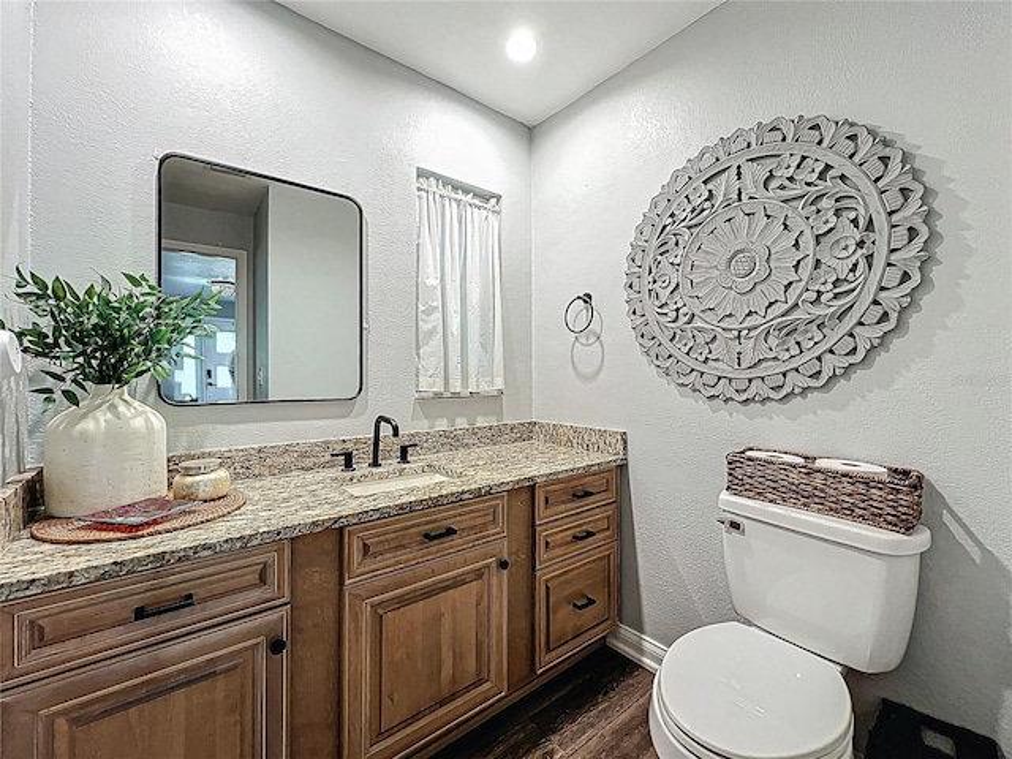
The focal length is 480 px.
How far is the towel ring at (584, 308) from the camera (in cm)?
228.5
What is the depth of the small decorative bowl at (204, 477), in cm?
138.2
